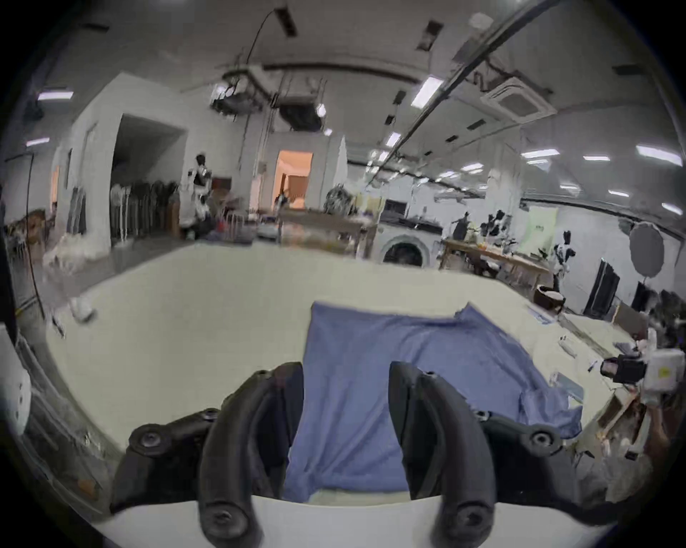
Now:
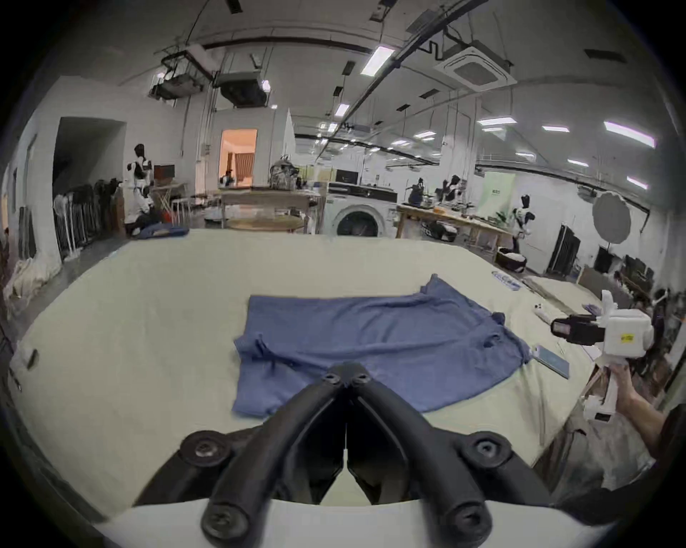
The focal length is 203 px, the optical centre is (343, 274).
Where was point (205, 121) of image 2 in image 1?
[263, 140]
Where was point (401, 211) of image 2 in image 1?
[446, 244]
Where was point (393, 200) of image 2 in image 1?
[439, 233]
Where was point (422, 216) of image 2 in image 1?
[465, 250]
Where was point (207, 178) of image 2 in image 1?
[261, 195]
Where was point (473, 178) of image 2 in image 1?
[517, 213]
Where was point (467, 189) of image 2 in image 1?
[512, 225]
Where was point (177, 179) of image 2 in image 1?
[233, 192]
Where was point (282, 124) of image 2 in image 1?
[336, 150]
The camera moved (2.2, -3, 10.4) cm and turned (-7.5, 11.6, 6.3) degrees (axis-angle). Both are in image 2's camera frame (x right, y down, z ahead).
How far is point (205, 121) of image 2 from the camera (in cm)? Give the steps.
In image 1: (263, 140)
Lens distortion: too large to triangulate
Depth ≈ 377.9 cm
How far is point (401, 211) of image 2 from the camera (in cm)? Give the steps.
In image 1: (446, 244)
Lens distortion: too large to triangulate
Depth ≈ 168.8 cm
